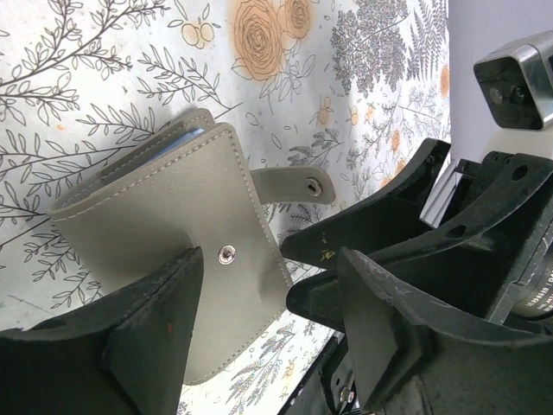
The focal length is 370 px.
- Point (312, 87) is how far from the camera (cm)?
- Close to 24.8 cm.
- does the camera sit more than 10 cm from point (273, 272)
Answer yes or no.
- yes
- Between point (127, 271) and point (543, 262), what's closest to the camera?
- Point (127, 271), it seems.
- From the camera, how far is point (232, 175) (cm)?
- Close to 15.4 cm.
